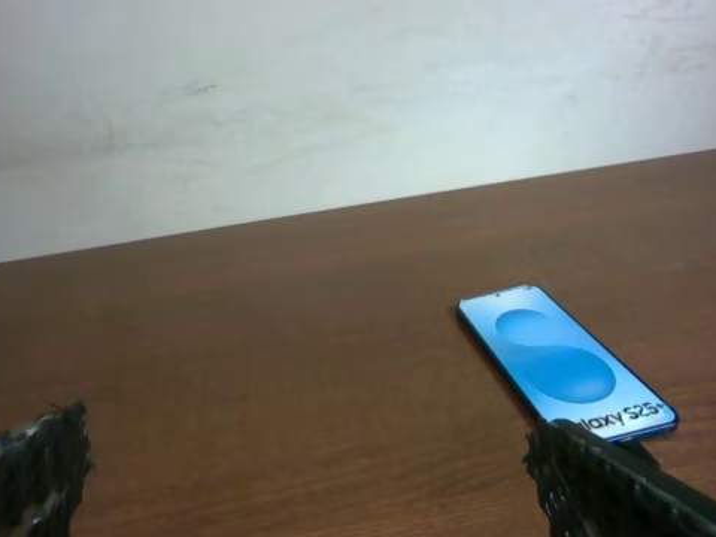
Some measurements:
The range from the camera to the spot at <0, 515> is 6.8 cm.
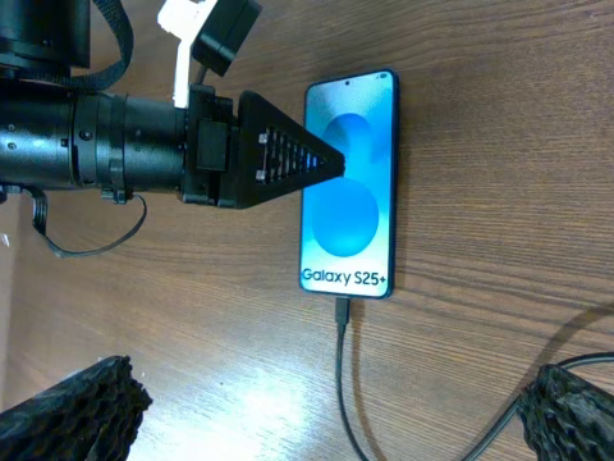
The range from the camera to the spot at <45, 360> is 68.0 cm.
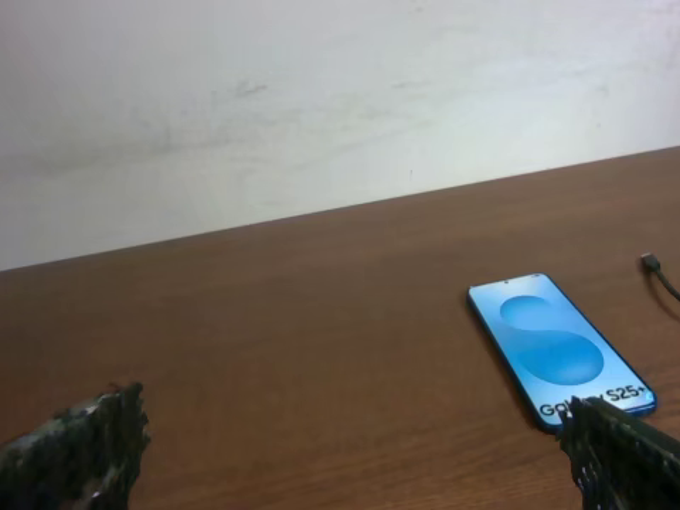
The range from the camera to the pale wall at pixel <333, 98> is 56.4 cm.
